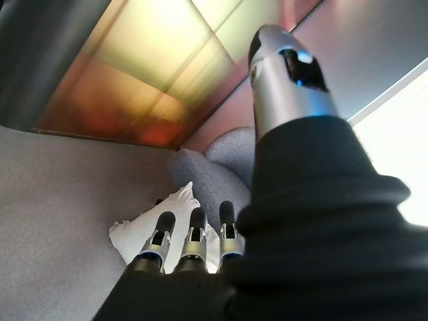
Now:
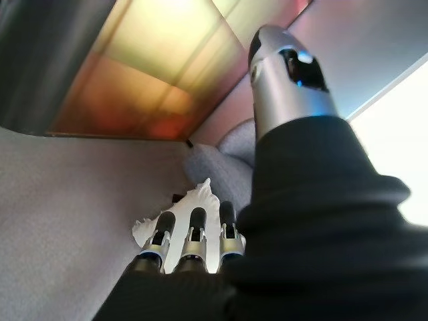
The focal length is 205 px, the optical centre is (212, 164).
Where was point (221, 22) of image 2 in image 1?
[210, 35]
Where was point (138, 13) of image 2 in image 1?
[129, 20]
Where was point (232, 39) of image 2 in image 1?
[222, 52]
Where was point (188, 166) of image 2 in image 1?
[172, 169]
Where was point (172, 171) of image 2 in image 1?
[159, 176]
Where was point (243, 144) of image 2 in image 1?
[229, 152]
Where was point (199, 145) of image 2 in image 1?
[184, 150]
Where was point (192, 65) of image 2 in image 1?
[183, 74]
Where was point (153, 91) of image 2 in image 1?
[143, 96]
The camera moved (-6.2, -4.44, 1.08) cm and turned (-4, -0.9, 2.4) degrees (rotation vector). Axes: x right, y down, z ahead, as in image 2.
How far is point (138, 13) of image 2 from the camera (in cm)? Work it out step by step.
Same point in image 1: (129, 20)
Lens distortion: small
With the camera's turn undone = (129, 20) rotated by (4, 0.9, -2.4) degrees = (122, 2)
Disparity in x = 122 − 138 = -16 px
Pixels from centre = 122 − 212 = -90 px
Depth = (focal length × move right − pixels from centre × move ahead) ÷ disparity = (205 × (-6.2) − (-90) × 1.08) ÷ (-16) = (-1271 − (-97.2)) ÷ (-16) = -1173.8 ÷ (-16) = 73.4 cm
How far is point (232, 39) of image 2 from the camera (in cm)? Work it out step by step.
Same point in image 1: (222, 52)
Lens distortion: small
With the camera's turn undone = (222, 52) rotated by (4, 0.9, -2.4) degrees = (221, 32)
Disparity in x = 221 − 232 = -11 px
Pixels from centre = 221 − 212 = 9 px
Depth = (focal length × move right − pixels from centre × move ahead) ÷ disparity = (205 × (-6.2) − 9 × 1.08) ÷ (-11) = (-1271 − 9.72) ÷ (-11) = -1280.72 ÷ (-11) = 116.4 cm
